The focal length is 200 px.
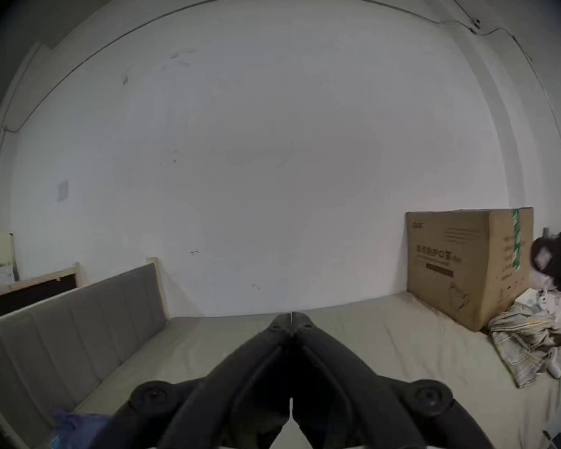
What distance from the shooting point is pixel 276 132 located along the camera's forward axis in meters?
1.034

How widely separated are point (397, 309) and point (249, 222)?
906mm

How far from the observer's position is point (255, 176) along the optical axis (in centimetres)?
104.3

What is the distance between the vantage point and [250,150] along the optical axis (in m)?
1.039

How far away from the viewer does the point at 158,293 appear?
38.49 inches

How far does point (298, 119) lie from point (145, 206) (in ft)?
3.409

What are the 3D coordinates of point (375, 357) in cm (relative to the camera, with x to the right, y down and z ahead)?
(32.9, 46.3, 54.2)

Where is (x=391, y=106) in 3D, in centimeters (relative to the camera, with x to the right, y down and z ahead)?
(69.0, -75.5, 100.3)

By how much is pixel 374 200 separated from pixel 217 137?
37.45 inches

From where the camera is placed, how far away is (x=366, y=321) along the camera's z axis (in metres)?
0.803

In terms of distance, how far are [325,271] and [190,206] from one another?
2.713 feet

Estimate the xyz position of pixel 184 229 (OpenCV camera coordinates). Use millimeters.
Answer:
(-541, 25, 1054)

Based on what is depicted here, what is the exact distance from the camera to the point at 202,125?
40.96 inches

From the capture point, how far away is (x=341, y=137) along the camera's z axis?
3.365 ft

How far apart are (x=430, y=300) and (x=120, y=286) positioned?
151.2 centimetres

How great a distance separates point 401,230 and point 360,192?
348 mm

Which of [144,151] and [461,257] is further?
[144,151]

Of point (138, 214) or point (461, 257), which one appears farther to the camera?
point (138, 214)

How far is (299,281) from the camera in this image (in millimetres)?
1053

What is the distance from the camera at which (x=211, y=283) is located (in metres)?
1.058

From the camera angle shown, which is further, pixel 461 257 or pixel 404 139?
pixel 404 139
